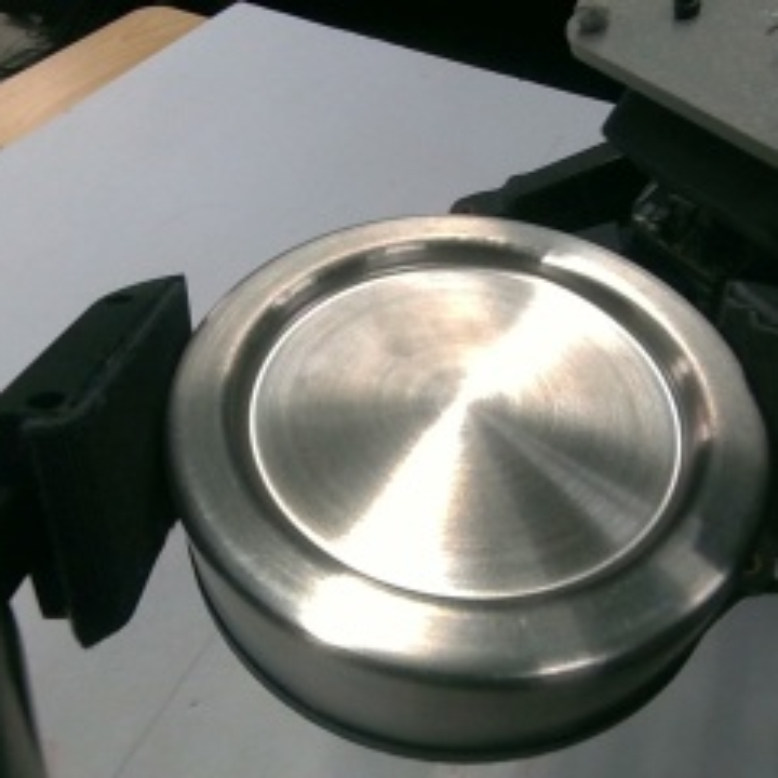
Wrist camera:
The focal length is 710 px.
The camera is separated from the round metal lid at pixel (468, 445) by 0.08 metres.
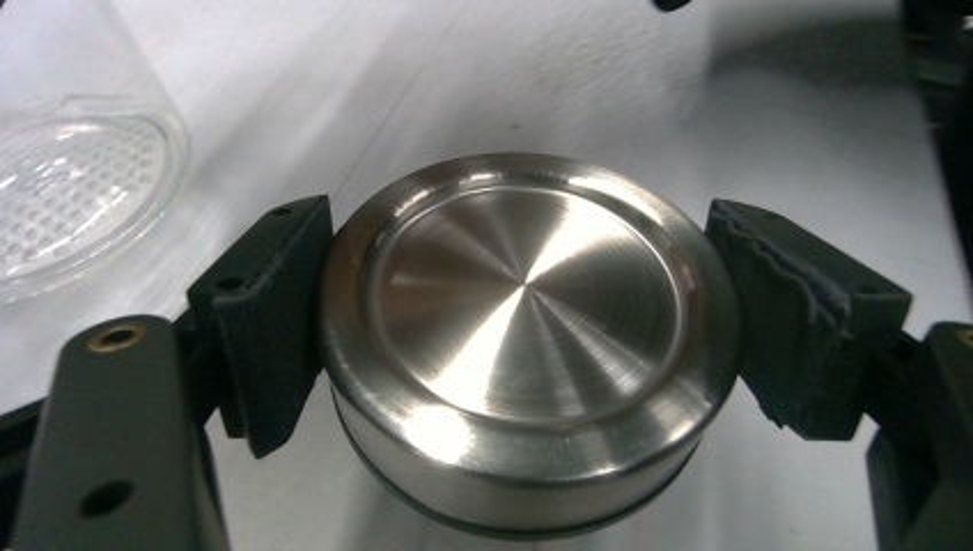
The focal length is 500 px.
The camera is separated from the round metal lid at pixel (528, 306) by 0.08 metres.
